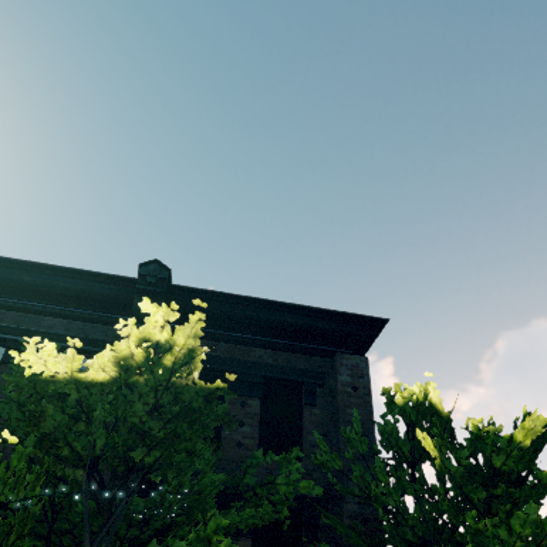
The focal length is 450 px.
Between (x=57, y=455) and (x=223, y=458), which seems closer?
(x=57, y=455)

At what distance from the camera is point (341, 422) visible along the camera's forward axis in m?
9.83

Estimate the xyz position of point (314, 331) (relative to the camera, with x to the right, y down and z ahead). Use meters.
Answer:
(1.02, 1.57, 11.37)

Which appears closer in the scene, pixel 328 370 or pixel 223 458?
pixel 223 458

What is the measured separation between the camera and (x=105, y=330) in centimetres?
1049

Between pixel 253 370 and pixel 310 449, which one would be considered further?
pixel 253 370

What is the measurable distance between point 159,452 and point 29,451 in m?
1.53

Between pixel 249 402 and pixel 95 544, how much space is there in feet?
17.6

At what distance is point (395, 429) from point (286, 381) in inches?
178

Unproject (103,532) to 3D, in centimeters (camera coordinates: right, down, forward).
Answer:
(-202, 309, 490)

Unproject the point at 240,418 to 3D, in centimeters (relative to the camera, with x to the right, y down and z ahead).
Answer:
(-73, 328, 967)

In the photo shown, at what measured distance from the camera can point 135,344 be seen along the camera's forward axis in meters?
5.51

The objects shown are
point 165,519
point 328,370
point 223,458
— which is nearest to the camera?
point 165,519

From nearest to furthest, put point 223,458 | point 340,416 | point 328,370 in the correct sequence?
point 223,458
point 340,416
point 328,370

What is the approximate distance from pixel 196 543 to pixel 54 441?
2736mm

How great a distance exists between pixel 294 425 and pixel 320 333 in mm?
2508

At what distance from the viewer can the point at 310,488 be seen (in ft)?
21.7

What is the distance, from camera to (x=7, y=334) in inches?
383

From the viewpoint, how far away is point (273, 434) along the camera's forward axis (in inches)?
382

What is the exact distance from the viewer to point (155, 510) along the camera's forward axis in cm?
615

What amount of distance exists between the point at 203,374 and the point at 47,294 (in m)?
4.21

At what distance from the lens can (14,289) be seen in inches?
417

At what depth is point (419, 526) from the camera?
236 inches
